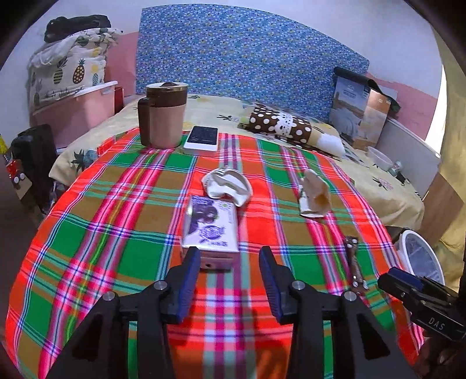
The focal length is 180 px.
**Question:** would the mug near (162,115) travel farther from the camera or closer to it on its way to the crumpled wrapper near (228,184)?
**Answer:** closer

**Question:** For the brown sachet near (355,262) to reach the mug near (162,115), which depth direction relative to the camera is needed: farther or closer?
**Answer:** farther

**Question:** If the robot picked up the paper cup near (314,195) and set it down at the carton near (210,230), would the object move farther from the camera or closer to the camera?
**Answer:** closer

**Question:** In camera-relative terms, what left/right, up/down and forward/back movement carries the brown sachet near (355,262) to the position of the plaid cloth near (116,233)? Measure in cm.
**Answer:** 30.4 left; 4.6 up; 1.7 back

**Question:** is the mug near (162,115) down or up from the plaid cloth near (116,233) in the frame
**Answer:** up

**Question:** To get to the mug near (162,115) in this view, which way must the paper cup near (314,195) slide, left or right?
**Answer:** left

